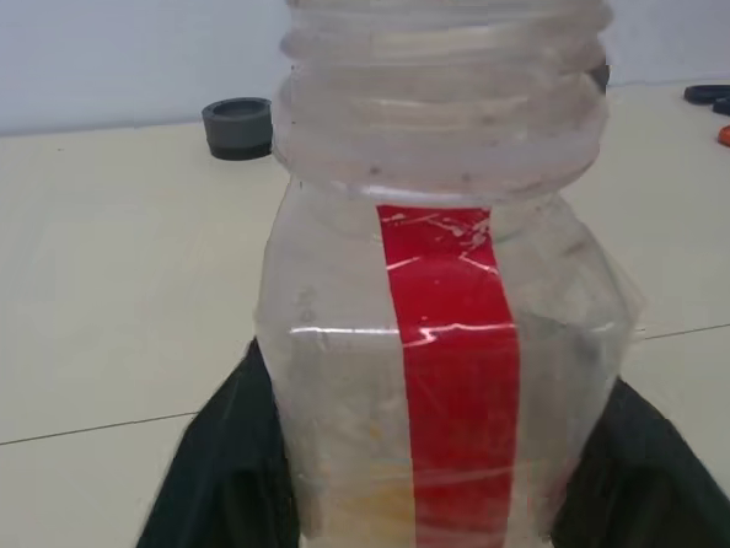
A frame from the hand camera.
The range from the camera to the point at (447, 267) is 6.4 centimetres.
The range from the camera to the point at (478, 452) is 6.0 centimetres.
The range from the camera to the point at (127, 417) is 20.3 centimetres.
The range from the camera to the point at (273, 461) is 6.1 centimetres.
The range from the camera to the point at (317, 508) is 6.8 centimetres.
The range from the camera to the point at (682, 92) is 54.7 centimetres.
